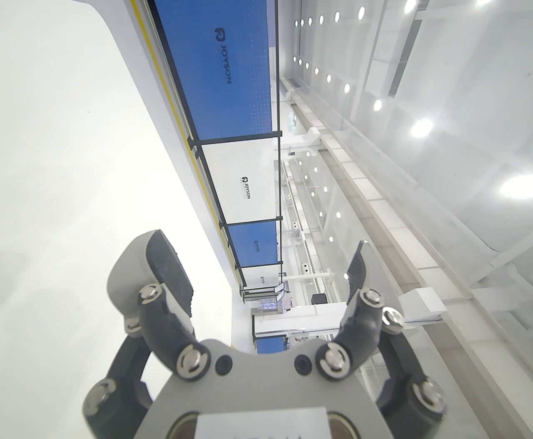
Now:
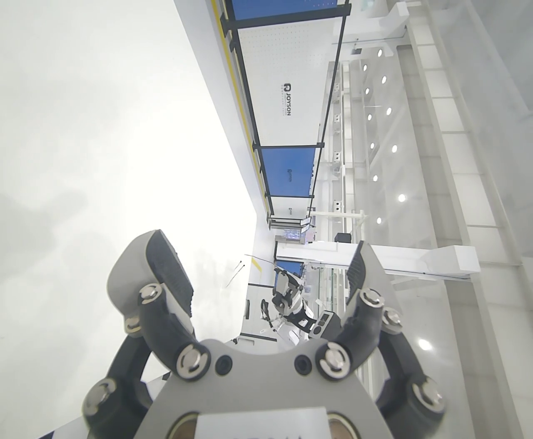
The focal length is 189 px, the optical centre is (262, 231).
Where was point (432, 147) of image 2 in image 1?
[366, 210]
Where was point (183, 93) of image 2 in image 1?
[170, 197]
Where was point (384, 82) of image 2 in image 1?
[316, 171]
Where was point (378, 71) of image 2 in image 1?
[310, 164]
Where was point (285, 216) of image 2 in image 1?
[258, 286]
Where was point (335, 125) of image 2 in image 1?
[287, 202]
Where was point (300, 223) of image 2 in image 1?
[275, 290]
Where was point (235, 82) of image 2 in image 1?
[200, 178]
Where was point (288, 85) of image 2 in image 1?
[245, 178]
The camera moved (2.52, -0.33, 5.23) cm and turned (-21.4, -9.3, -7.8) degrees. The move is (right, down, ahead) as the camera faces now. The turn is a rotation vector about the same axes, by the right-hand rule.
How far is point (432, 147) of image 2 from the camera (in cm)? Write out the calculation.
In image 1: (366, 210)
Lens distortion: small
With the camera's turn undone = (366, 210) rotated by (21.4, 9.3, 7.8) degrees = (434, 145)
Disparity in x = 434 - 432 = 2 px, too small to triangulate
Depth ≈ 325.8 cm
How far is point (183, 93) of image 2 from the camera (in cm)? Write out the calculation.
In image 1: (170, 197)
Lens distortion: small
With the camera's turn undone = (170, 197) rotated by (21.4, 9.3, 7.8) degrees = (205, 108)
Disparity in x = 205 - 183 = 22 px
Pixels from centre = 205 - 262 = -57 px
Depth = (focal length · move right - pixels from centre · move ahead) / disparity = (189 · 2.52 - (-57) · 5.23) / 22 = (476.28 - (-298.11)) / 22 = 774.39 / 22 = 35.2 cm
